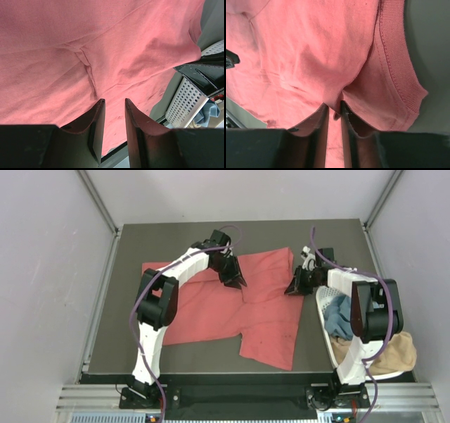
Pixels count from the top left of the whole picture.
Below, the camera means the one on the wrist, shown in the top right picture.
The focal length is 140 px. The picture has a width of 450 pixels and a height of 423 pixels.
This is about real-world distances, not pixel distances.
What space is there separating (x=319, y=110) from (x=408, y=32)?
9.4 cm

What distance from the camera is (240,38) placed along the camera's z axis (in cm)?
26.9

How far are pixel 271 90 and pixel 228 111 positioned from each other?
44.7 centimetres

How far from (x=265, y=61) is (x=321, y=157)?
216 millimetres

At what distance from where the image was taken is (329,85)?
0.150 metres

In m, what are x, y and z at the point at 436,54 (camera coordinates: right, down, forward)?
(0.074, -0.023, 0.101)

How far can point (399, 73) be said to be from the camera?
0.113 metres

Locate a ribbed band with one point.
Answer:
(397, 63)

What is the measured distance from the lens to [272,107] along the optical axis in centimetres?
29.5

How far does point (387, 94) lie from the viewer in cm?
12.6

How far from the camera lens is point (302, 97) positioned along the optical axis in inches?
8.57

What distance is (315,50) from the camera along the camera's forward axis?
15.9 centimetres

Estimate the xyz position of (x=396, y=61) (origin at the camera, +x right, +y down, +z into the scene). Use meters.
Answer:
(0.049, -0.020, 0.114)

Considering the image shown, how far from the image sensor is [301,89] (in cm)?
20.6

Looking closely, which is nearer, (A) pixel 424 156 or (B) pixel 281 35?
(A) pixel 424 156

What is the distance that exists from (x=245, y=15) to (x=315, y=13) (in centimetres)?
15.4

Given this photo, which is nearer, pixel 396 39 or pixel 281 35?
pixel 396 39

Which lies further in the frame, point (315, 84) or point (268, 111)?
point (268, 111)
